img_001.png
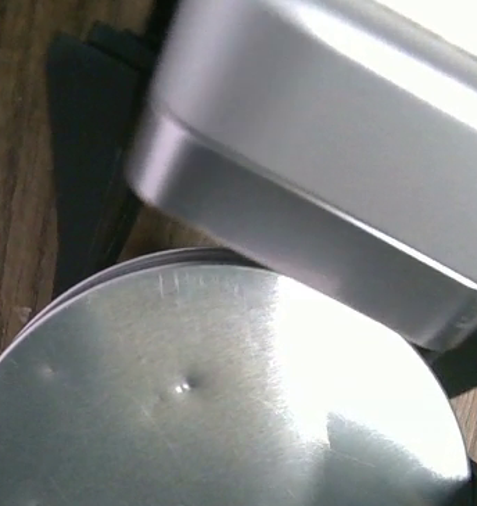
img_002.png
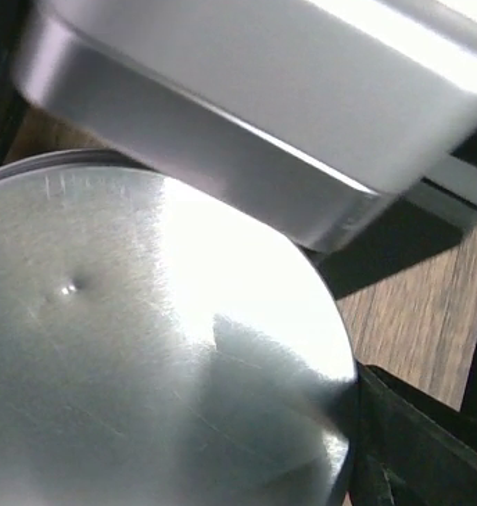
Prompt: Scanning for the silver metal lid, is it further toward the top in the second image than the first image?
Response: yes

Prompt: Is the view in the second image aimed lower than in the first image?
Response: yes

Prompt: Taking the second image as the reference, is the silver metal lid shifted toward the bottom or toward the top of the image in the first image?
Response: toward the bottom

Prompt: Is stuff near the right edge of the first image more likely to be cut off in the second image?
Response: no

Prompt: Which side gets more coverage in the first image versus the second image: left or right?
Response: left

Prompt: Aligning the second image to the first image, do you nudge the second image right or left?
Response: right

